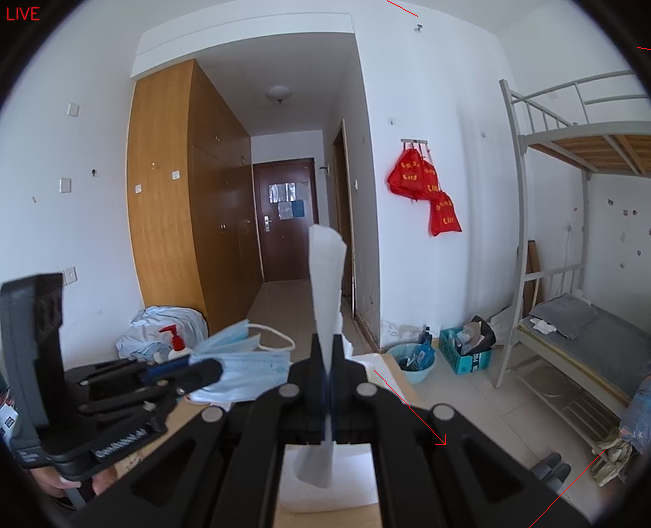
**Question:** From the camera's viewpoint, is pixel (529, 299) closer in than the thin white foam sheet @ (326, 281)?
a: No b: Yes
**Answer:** a: No

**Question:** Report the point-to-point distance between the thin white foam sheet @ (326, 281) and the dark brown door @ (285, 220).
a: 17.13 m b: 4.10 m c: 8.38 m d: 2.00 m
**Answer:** b: 4.10 m

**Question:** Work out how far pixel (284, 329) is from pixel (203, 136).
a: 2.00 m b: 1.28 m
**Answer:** a: 2.00 m

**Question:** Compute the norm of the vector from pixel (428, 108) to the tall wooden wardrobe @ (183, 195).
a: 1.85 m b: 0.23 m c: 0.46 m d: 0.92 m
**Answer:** a: 1.85 m

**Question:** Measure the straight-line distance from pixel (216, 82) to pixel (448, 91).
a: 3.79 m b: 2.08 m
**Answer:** b: 2.08 m

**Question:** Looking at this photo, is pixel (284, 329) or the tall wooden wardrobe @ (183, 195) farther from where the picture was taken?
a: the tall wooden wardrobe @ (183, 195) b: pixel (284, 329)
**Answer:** b: pixel (284, 329)

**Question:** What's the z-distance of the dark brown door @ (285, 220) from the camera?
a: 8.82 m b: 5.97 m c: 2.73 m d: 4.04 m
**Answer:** d: 4.04 m

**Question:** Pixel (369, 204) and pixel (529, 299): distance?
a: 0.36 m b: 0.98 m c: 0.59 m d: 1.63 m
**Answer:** d: 1.63 m

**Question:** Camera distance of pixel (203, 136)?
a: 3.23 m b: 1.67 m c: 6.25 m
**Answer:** b: 1.67 m

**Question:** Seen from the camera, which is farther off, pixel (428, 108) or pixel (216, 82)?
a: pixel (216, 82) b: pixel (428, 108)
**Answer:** a: pixel (216, 82)

